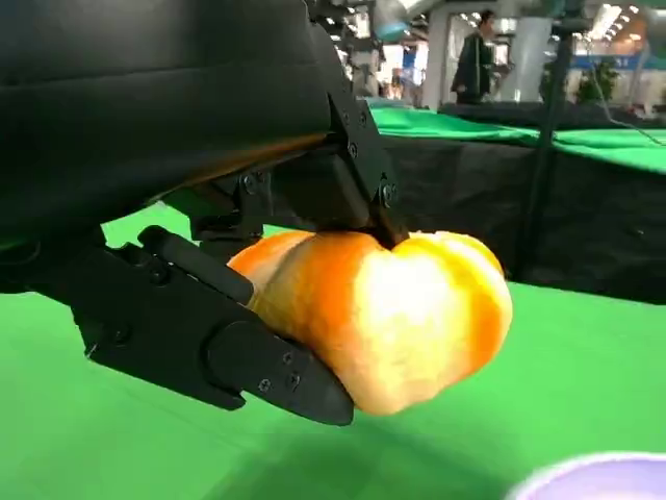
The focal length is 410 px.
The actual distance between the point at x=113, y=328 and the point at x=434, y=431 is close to nineteen centimetres.
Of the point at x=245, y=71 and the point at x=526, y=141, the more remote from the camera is the point at x=526, y=141.
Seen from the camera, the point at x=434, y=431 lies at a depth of twenty-two centimetres.
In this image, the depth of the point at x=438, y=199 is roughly seventy-seven centimetres.
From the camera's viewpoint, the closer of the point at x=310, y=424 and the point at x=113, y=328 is the point at x=113, y=328.
